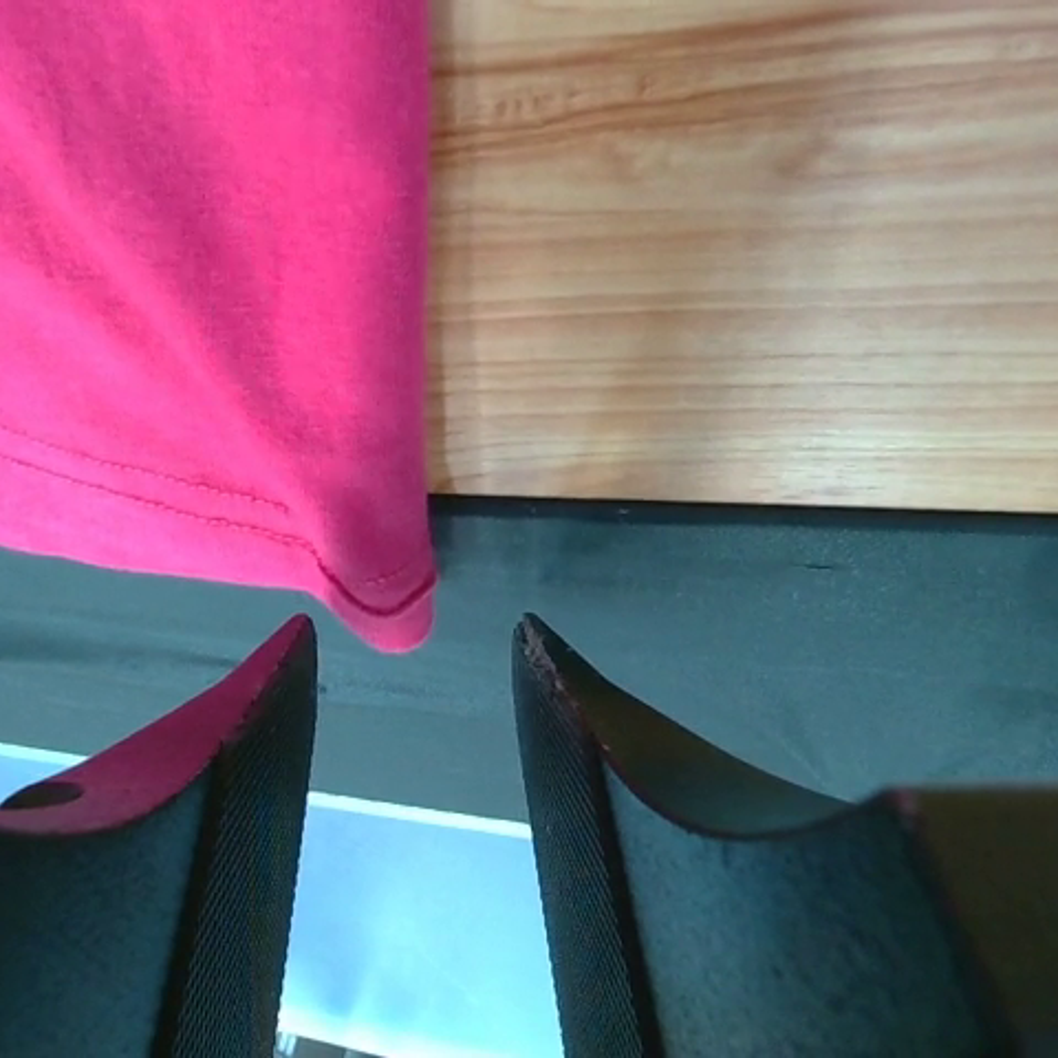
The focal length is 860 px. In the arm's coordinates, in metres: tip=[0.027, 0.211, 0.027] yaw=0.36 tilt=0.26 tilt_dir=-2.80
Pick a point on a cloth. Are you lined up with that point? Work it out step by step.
Cloth: at (76, 265)
Going straight down, the gripper lands at: (416, 641)
Offset right in the picture ≈ -0.051 m
Offset up in the picture ≈ 0.061 m
Picture right, in the arm's axes = (cos(yaw), sin(yaw)) = (cos(0.36), sin(0.36)) = (0.936, 0.352)
Picture up, in the arm's axes = (-sin(yaw), cos(yaw)) = (-0.352, 0.936)
Move = offset right × picture right + offset up × picture up = -0.051 × (0.936, 0.352) + 0.061 × (-0.352, 0.936) = (-0.069, 0.039) m
New position = tip + move = (0.027, 0.211) + (-0.069, 0.039) = (-0.042, 0.250) m
Distance to move = √((-0.069)² + 0.039²) = 0.079 m
Lined up (within 0.02 m)? 0.079 ≥ 0.02, so no
